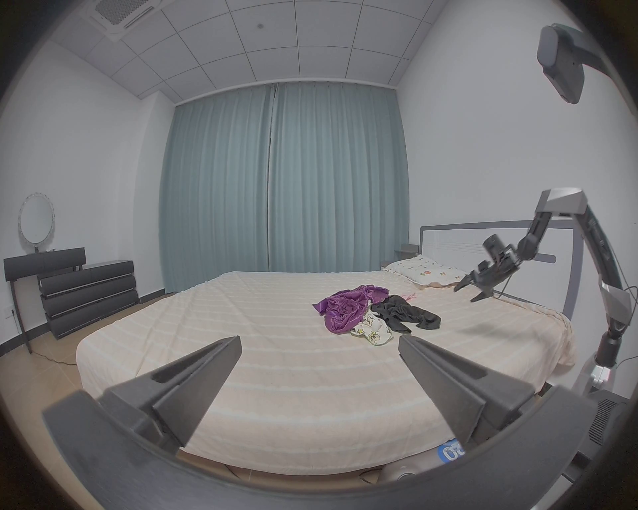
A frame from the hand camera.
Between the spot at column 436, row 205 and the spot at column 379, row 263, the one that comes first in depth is the spot at column 436, row 205.
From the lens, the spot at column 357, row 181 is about 1.90 meters away.
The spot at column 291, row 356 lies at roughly 0.46 meters from the camera.
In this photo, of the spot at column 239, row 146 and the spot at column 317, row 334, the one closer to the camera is the spot at column 317, row 334.
